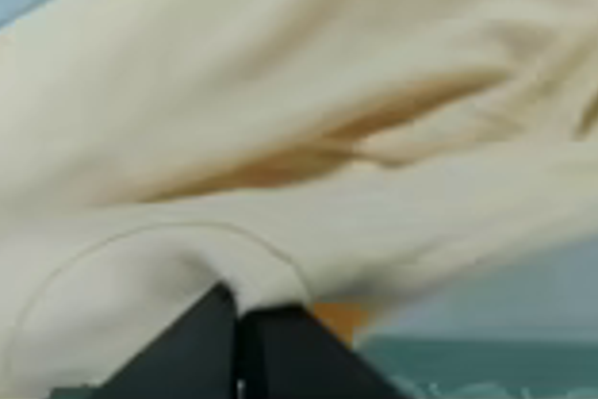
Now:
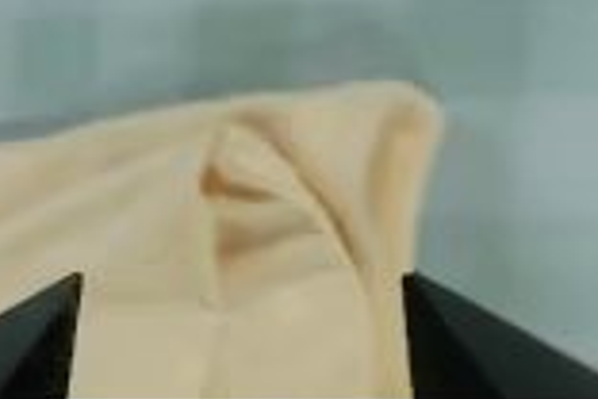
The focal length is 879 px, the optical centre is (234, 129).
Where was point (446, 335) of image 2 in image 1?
on the gripper
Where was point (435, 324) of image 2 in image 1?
on the gripper
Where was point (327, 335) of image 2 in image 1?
out of view
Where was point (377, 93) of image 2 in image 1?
out of view
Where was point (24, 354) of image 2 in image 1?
on the gripper
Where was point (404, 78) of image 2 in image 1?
out of view
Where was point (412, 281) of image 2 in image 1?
on the gripper
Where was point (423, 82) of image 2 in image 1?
out of view
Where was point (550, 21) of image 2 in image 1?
out of view
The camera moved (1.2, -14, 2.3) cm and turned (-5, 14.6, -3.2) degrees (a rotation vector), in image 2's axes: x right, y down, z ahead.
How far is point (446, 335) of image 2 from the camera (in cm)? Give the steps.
In image 1: it moves with the camera, so can't triangulate
Depth ≈ 16.7 cm
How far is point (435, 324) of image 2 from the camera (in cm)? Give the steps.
In image 1: it moves with the camera, so can't triangulate
Depth ≈ 17.3 cm
